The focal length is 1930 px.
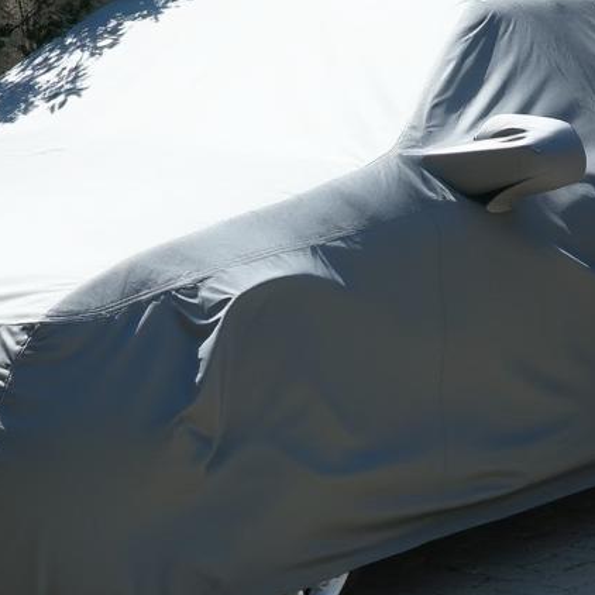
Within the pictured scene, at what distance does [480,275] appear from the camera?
5181 millimetres

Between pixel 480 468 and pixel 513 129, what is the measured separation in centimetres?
92

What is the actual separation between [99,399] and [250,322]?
441 millimetres

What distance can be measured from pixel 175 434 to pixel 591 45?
2476mm

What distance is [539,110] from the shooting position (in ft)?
18.9

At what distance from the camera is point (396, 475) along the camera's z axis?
193 inches

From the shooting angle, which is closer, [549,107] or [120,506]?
[120,506]

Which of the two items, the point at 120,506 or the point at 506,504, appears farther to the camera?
the point at 506,504

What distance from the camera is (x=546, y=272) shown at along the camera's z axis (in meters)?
5.44

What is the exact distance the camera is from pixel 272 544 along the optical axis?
4.58m

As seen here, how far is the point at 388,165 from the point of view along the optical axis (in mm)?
5098

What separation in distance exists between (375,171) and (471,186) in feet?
1.01

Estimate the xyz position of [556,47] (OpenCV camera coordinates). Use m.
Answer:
(0.80, -0.78, 6.01)

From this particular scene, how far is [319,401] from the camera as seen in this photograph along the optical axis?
15.3 ft

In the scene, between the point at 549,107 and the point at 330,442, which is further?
the point at 549,107

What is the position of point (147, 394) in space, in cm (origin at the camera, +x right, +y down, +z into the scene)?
(-34, 22, 434)

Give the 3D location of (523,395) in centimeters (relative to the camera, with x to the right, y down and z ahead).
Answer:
(62, 27, 534)

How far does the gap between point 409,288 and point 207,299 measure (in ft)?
2.27

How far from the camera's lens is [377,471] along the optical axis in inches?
190

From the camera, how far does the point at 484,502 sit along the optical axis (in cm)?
526

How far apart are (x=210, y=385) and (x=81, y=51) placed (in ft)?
6.98
